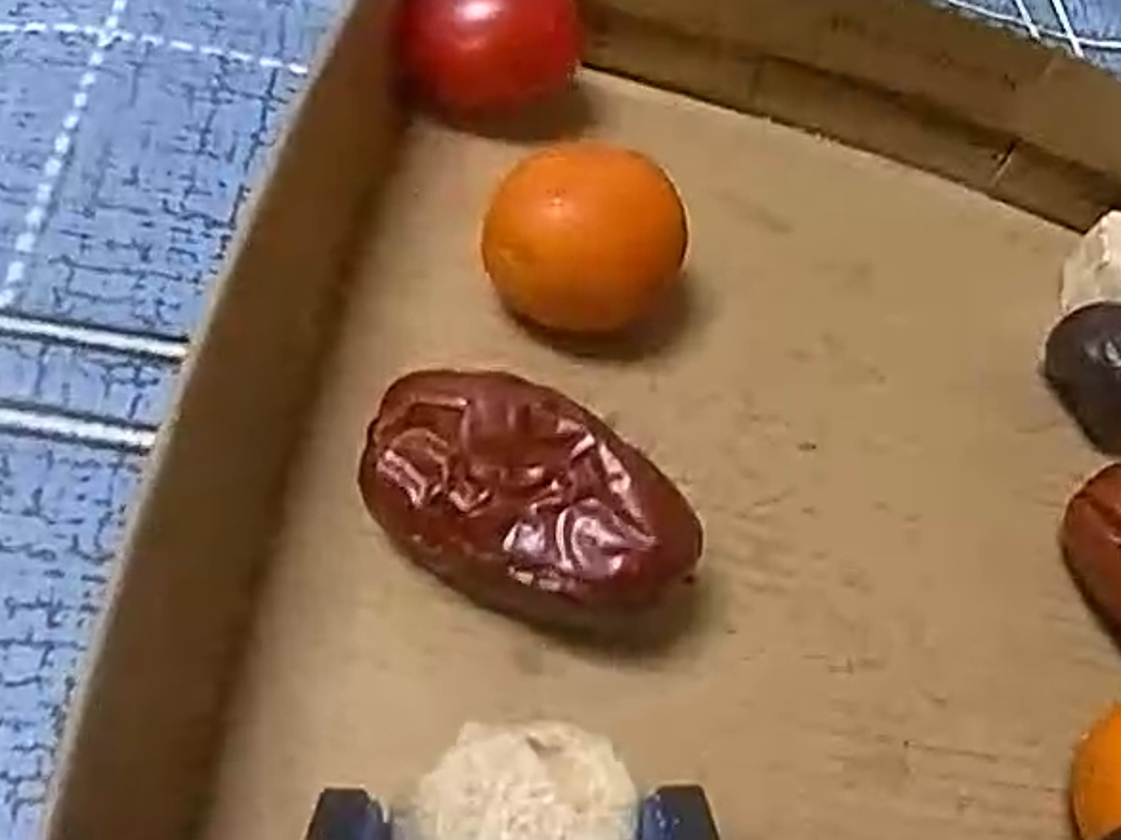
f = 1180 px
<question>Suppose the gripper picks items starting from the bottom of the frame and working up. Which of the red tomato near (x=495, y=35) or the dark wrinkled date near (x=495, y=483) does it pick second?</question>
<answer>the red tomato</answer>
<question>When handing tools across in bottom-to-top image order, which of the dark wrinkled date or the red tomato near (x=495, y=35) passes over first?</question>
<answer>the dark wrinkled date</answer>
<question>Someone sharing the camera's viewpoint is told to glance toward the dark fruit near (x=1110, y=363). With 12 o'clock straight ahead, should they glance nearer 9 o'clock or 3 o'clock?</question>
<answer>3 o'clock</answer>
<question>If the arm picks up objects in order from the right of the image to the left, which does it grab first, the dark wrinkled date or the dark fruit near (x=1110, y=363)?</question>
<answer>the dark fruit</answer>
